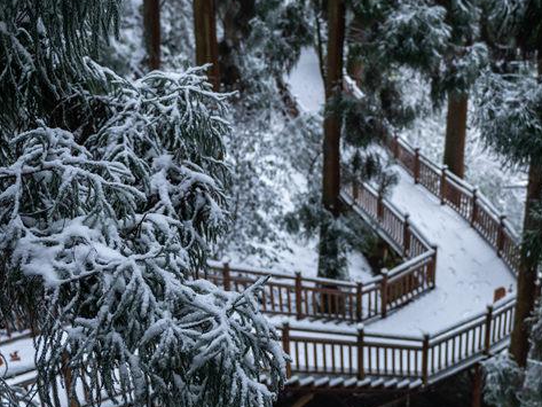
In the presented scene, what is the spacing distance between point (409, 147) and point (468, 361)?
23.3 feet

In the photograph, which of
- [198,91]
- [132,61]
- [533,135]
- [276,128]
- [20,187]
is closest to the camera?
[20,187]

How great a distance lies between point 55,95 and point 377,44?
21.8ft

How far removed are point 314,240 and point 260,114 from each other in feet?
12.0

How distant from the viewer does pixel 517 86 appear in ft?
21.6

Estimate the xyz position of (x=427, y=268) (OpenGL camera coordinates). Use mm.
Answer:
(3036, -1267, -11429)

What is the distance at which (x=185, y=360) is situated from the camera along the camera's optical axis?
2.62 meters

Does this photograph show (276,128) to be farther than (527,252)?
Yes

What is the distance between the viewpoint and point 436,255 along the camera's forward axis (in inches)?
444

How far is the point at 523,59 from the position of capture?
681 centimetres

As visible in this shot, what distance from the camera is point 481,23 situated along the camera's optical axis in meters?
10.0

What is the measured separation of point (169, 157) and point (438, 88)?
7.21 m

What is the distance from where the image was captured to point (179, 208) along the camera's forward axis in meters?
3.76

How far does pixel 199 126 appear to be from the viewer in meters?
3.62

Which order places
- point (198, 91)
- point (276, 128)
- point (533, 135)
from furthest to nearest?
1. point (276, 128)
2. point (533, 135)
3. point (198, 91)

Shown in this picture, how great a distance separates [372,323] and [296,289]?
5.17ft

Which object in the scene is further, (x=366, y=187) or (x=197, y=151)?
(x=366, y=187)

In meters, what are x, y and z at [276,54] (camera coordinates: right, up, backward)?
(0.12, 2.64, -10.78)

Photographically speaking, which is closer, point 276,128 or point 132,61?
point 132,61

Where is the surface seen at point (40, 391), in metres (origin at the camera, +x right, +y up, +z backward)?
(-0.94, -0.78, -2.69)

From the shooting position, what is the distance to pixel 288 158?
48.5 feet

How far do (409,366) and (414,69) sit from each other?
15.7ft

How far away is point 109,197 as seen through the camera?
10.3ft
